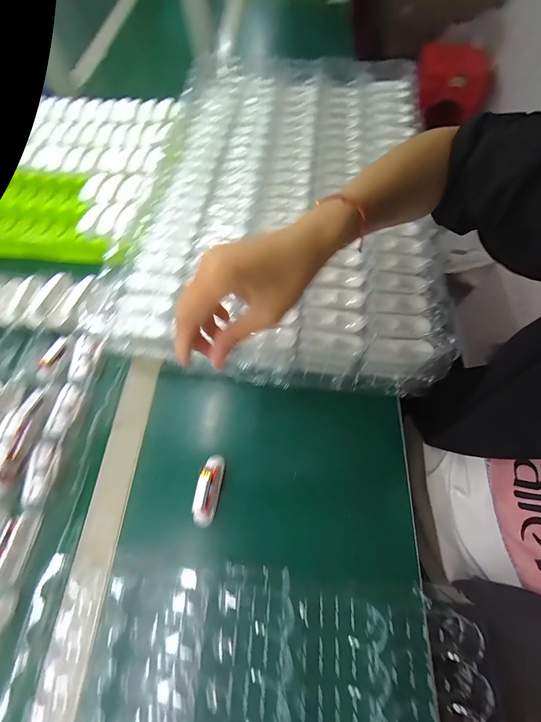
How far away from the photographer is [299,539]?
0.948 ft

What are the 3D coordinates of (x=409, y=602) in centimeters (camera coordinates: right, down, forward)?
(12.5, 21.7, 25.9)

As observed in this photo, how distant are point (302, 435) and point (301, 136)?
0.473 meters

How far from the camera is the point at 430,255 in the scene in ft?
1.179

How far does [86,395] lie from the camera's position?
1.169 ft

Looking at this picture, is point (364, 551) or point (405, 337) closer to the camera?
point (364, 551)

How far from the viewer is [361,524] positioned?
11.59 inches

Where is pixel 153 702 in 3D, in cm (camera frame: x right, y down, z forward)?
(-9.8, 28.6, 24.1)

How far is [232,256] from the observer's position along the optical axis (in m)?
0.190

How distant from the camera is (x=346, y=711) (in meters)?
0.235

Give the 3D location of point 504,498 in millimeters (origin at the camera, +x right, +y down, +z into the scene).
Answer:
(199, 117, 245)

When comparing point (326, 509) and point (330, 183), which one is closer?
point (326, 509)

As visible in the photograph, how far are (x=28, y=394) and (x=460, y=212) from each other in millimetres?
518

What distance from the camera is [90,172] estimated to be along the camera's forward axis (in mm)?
504

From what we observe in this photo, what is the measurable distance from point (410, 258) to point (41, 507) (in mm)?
516

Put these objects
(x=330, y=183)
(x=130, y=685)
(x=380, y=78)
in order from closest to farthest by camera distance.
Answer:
(x=130, y=685) → (x=330, y=183) → (x=380, y=78)

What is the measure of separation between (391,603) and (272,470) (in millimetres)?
157

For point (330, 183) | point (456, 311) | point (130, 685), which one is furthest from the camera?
point (456, 311)

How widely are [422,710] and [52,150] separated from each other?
2.960 feet

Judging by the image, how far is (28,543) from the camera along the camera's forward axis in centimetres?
29.4

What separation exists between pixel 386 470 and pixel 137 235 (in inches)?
16.75

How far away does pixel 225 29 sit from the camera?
96.7 cm

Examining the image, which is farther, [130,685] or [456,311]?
[456,311]
